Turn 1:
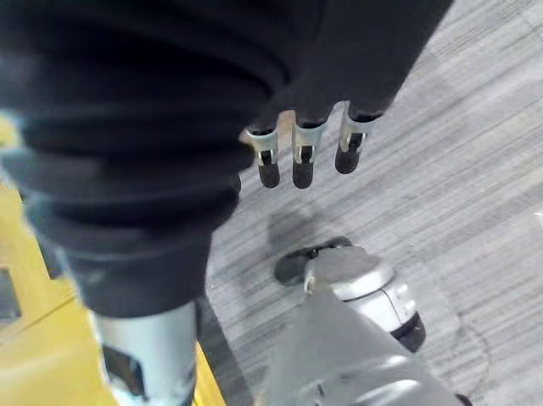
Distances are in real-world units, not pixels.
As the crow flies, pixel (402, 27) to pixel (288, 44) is 3.1 cm.
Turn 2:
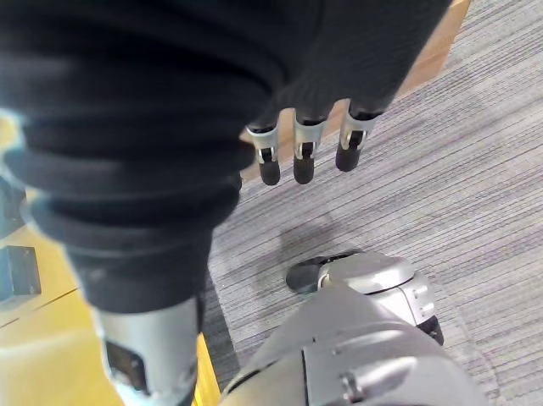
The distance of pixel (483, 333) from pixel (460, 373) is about 53.0 cm.
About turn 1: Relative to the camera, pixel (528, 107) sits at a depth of 51.2 cm.
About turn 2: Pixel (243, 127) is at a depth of 7.1 cm.
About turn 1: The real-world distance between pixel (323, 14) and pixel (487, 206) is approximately 63.3 cm.
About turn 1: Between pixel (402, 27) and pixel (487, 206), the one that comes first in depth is pixel (402, 27).
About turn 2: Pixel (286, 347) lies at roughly 14.3 cm from the camera.
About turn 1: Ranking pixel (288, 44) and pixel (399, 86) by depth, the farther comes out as pixel (399, 86).
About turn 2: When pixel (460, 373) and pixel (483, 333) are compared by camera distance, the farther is pixel (483, 333).
